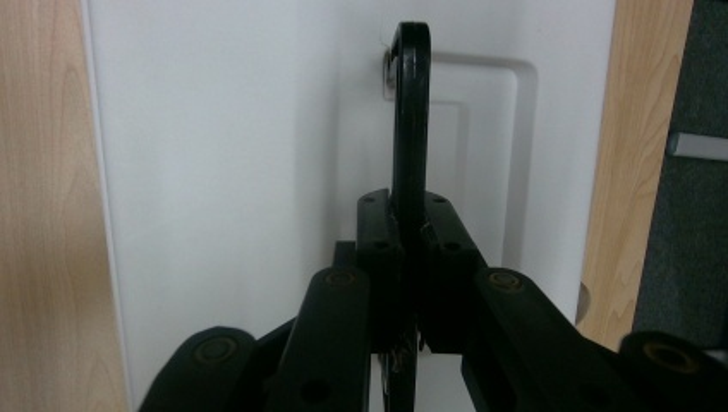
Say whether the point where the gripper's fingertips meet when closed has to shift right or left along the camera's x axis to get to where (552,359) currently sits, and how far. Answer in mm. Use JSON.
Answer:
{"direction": "right", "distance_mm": 19}

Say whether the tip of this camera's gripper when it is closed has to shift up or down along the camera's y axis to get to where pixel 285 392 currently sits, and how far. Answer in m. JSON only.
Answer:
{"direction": "down", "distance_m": 0.018}

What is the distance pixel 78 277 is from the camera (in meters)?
0.237

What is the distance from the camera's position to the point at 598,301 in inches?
14.26

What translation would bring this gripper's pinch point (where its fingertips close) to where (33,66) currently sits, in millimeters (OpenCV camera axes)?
(-194, -85, 96)

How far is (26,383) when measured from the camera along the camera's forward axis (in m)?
0.240

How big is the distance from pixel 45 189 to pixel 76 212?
20mm

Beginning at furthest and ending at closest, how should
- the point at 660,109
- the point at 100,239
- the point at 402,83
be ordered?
the point at 660,109, the point at 100,239, the point at 402,83

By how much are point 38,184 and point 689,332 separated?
1.800 metres

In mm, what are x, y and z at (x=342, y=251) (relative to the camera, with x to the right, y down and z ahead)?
(-5, 11, 91)

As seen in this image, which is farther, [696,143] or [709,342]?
[709,342]

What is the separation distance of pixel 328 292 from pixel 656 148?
39.7 cm

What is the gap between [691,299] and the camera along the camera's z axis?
1286 millimetres

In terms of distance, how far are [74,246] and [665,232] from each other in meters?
1.507

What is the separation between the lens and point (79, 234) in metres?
0.232

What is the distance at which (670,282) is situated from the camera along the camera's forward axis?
1245 mm

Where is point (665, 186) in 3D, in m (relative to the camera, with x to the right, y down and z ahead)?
(0.945, -0.060, 1.158)

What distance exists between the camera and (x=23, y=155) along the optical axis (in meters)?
0.215

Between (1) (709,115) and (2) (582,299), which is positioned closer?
(2) (582,299)

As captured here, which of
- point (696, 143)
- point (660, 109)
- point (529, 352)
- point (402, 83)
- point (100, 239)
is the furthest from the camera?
point (696, 143)

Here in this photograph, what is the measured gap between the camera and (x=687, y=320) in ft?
4.273

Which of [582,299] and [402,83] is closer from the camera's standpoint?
[402,83]

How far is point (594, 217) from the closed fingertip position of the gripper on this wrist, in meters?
0.307

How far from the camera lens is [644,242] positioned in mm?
363

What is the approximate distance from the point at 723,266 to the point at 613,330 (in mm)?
1364

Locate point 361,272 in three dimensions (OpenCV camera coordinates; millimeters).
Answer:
(0, 14, 77)
